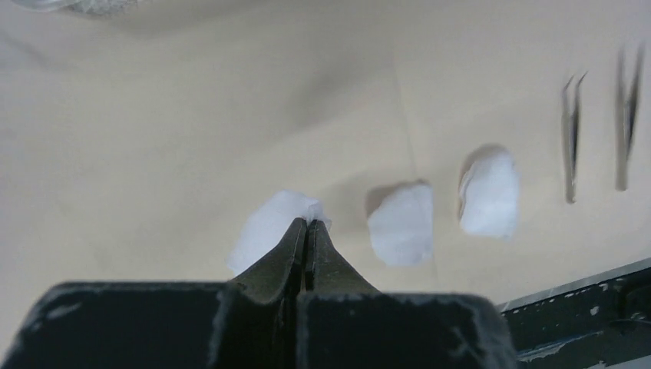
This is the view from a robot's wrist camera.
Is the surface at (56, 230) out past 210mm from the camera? Yes
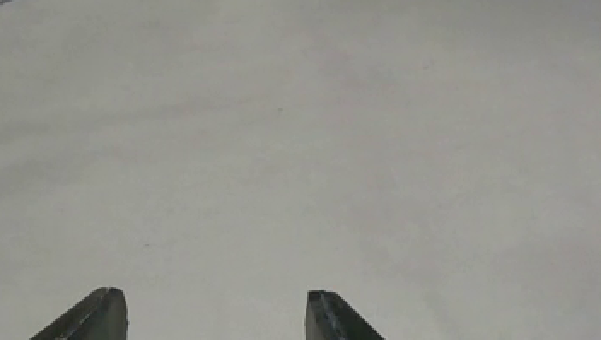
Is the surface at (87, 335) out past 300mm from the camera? No
